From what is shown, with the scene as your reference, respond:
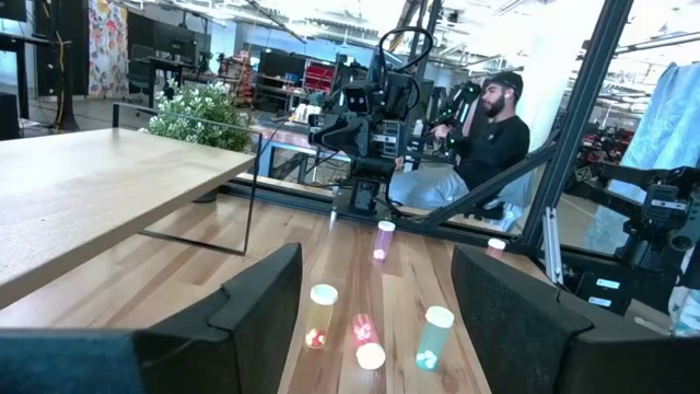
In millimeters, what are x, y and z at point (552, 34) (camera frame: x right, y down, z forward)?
(1947, -1603, 3402)

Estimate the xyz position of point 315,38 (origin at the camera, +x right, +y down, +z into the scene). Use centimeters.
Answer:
(-45.3, -198.7, 436.2)

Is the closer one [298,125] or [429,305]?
[429,305]

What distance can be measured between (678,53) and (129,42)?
6161 millimetres

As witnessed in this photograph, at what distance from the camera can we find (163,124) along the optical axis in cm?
57.2

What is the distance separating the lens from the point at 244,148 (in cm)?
65.6

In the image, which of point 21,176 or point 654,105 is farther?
point 654,105

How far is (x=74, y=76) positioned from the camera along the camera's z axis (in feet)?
14.414

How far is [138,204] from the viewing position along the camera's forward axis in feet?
0.830

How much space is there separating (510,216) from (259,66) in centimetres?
364.3

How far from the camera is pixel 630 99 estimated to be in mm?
3677

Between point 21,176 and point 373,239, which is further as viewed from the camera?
point 373,239

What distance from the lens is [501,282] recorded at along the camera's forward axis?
7.9 cm

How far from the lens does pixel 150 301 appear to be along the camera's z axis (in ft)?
1.236

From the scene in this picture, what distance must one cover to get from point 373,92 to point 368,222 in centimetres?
26.2

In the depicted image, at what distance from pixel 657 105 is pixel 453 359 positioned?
267.5cm

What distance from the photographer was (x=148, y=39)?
450.6 centimetres

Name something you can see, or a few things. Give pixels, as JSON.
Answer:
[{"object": "seated person", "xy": [480, 142]}]
